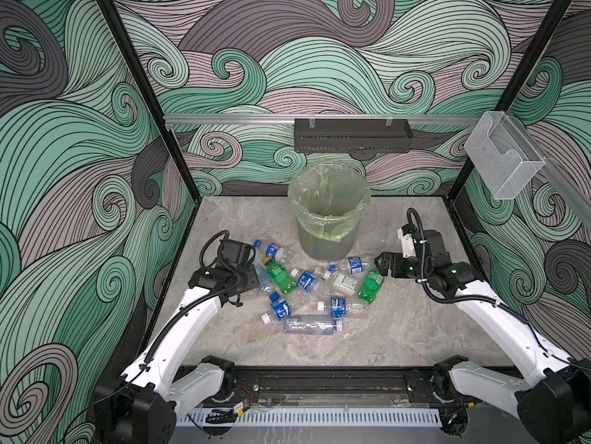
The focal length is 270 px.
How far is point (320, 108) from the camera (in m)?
0.957
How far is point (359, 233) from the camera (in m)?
1.099
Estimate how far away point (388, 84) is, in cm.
88.6
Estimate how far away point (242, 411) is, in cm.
71.0
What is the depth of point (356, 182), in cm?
94.1
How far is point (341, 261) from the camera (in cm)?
97.7
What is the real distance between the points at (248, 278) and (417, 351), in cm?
55.7
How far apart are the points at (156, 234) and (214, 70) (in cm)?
59.7
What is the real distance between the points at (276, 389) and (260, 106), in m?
0.903
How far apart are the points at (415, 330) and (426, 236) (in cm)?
40.6
